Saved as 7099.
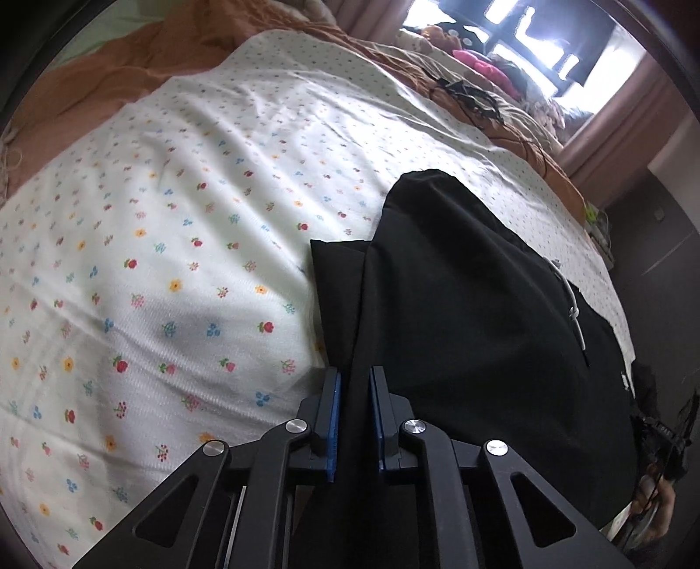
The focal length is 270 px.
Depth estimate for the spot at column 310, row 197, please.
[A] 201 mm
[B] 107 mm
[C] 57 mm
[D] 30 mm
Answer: [A]
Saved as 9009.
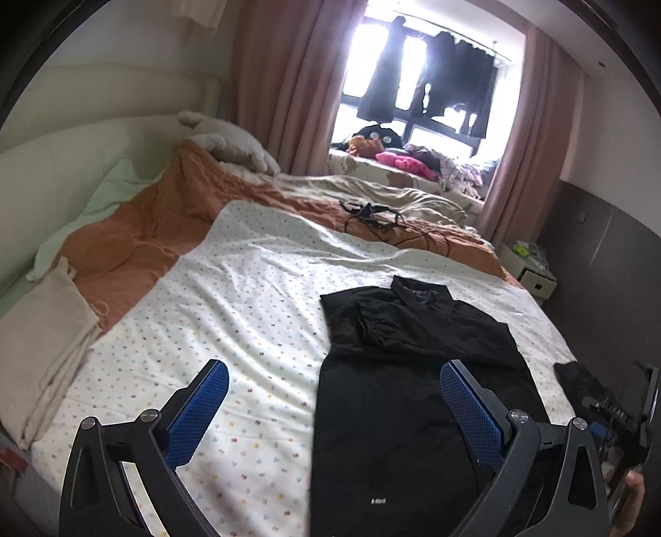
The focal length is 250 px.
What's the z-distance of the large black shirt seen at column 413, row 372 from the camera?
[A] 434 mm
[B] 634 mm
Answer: [A]
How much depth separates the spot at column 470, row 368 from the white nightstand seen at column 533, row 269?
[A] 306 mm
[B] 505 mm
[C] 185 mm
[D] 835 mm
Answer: [D]
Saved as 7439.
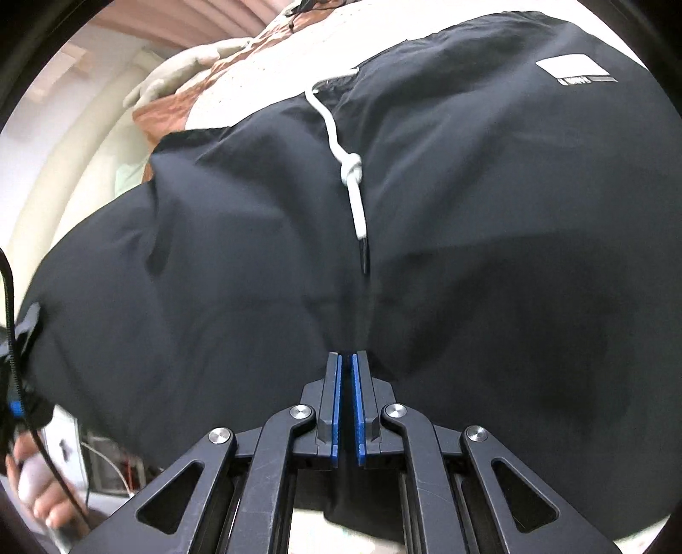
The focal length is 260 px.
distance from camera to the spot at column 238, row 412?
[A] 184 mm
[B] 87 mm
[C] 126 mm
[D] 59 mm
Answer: [C]
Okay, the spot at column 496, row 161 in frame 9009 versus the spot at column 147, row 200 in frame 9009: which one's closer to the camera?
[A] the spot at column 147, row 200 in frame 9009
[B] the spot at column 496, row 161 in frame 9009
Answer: [A]
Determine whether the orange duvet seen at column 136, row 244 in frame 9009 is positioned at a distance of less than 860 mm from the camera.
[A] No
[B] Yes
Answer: [B]
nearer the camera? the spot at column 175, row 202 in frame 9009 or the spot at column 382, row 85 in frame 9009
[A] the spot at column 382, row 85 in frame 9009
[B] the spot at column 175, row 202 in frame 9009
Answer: [B]
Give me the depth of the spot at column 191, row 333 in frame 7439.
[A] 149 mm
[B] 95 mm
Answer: [A]
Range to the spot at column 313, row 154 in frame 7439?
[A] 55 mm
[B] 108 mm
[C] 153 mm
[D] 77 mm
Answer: [C]
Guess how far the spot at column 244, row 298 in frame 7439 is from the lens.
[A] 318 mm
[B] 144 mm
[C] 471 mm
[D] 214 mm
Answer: [B]
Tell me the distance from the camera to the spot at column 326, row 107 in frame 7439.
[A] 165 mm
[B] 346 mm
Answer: [A]
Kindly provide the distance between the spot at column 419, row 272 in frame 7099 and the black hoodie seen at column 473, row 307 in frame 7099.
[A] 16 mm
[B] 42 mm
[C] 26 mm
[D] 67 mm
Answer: [B]
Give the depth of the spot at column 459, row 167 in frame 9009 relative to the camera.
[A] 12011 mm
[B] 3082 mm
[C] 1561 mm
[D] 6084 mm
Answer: [C]
